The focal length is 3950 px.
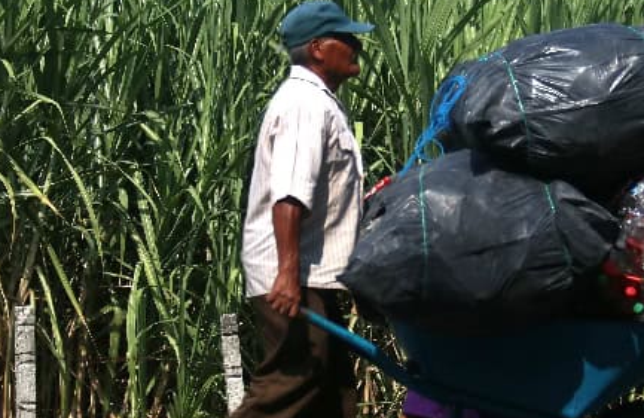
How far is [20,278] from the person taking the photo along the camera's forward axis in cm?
1921

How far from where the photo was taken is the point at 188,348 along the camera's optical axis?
63.2 feet

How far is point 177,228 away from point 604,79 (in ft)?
25.1

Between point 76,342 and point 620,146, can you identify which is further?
point 76,342

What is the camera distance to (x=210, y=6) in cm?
2004

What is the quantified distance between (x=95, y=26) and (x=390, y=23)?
1.51 meters

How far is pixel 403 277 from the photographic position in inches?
461

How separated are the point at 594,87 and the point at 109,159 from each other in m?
7.68

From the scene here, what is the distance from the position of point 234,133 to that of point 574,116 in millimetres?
7552

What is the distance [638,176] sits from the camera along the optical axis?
12391 millimetres

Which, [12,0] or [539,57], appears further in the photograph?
[12,0]

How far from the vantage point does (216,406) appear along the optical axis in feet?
65.1

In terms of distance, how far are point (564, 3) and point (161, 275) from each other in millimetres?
2687

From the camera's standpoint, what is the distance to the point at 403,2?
64.9 ft

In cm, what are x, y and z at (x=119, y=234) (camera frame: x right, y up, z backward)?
(-101, -13, -1971)

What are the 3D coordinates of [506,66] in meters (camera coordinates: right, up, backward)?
(0.57, 0.44, -12.20)

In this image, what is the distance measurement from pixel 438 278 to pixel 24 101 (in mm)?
7701

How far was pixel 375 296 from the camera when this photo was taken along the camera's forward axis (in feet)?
38.5

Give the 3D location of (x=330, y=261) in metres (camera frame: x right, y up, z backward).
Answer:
(0.03, -0.16, -12.30)

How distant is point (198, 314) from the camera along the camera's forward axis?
19.6 metres

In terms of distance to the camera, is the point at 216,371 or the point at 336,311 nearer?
the point at 336,311
